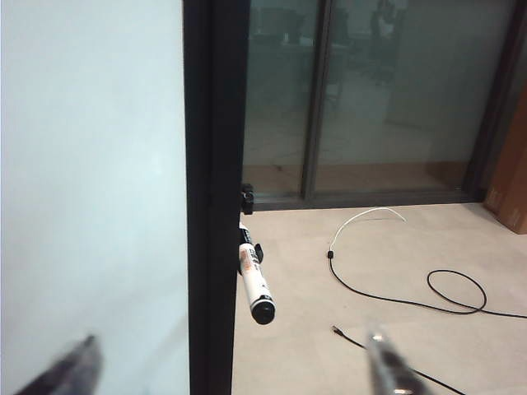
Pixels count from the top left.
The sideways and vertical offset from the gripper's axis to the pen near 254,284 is 0.1 inches left and 3.9 inches down.
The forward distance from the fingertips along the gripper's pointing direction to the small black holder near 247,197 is 6.5 inches.
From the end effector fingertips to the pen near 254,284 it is 6.1 inches.
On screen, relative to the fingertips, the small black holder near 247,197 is higher.
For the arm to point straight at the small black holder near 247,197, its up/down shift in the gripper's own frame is 2.3 inches down.
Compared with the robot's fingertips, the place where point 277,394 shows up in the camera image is lower.
